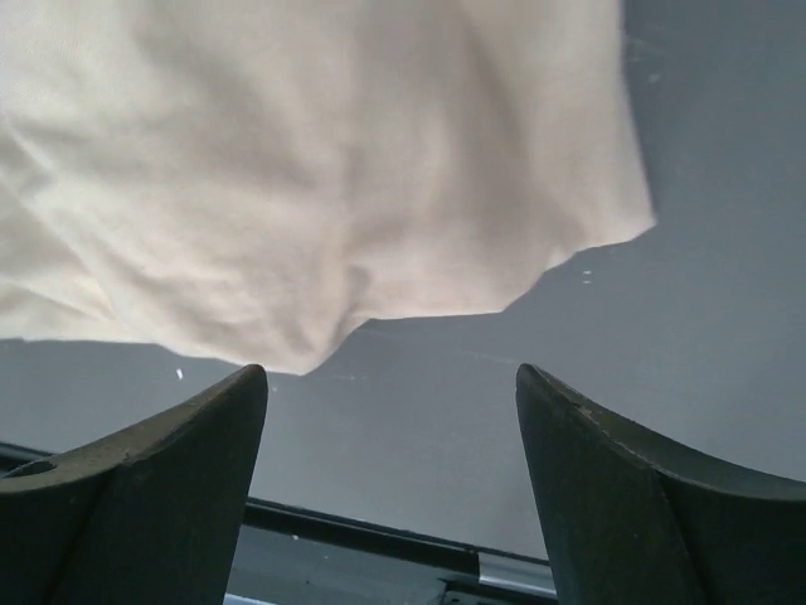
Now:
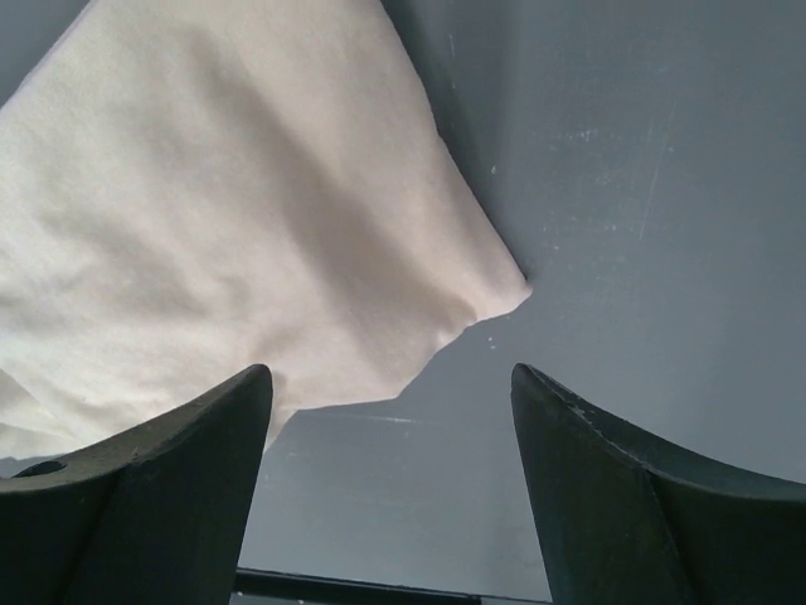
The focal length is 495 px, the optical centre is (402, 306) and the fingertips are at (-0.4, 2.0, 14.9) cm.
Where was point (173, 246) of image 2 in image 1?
[289, 99]
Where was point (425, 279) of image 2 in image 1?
[553, 189]
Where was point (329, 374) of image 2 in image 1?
[426, 279]
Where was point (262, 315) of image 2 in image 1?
[373, 198]
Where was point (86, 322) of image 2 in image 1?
[170, 172]
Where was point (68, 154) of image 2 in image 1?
out of view
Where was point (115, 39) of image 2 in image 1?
out of view
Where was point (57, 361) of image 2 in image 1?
[122, 216]
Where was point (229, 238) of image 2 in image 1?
[364, 98]
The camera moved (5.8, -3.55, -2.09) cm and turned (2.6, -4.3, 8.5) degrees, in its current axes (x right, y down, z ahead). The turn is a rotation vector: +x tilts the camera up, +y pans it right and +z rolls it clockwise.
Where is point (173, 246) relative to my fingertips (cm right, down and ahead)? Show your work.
In image 1: (289, 99)
Lens distortion: small
With the camera's turn undone = (289, 99) rotated by (-2.6, 4.3, -8.5) degrees = (302, 143)
Parallax in x = 302 − 173 = 129 px
Pixels from centre = 302 − 402 = -100 px
Depth = (focal length × move right − pixels from centre × move ahead) / parallax = (495 × 5.8 − (-100) × (-2.09)) / 129 = (2871 − 209) / 129 = 2662 / 129 = 20.6 cm
Right of the camera = (x − centre x) × depth / focal length = (173 − 402) × 20.6 / 495 = -9.5 cm
Down from the camera = (y − centre y) × depth / focal length = (246 − 306) × 20.6 / 495 = -2.5 cm
From the fingertips = (right, down, depth) − fingertips = (-9.5, -2.5, 20.6) − (-0.4, 2.0, 14.9) = (-9.1, -4.5, 5.7) cm
Is that point where the fingertips would close? no
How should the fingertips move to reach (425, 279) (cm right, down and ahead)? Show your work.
In image 1: (553, 189)
Lens distortion: small
With the camera's turn undone = (553, 189) rotated by (-2.6, 4.3, -8.5) degrees = (575, 186)
Parallax in x = 575 − 425 = 150 px
Pixels from centre = 575 − 402 = 173 px
Depth = (focal length × move right − pixels from centre × move ahead) / parallax = (495 × 5.8 − 173 × (-2.09)) / 150 = (2871 − (-361.57)) / 150 = 3232.57 / 150 = 21.6 cm
Right of the camera = (x − centre x) × depth / focal length = (425 − 402) × 21.6 / 495 = 1.0 cm
Down from the camera = (y − centre y) × depth / focal length = (279 − 306) × 21.6 / 495 = -1.2 cm
From the fingertips = (right, down, depth) − fingertips = (1.0, -1.2, 21.6) − (-0.4, 2.0, 14.9) = (1.4, -3.2, 6.7) cm
Is that point where the fingertips would close? no
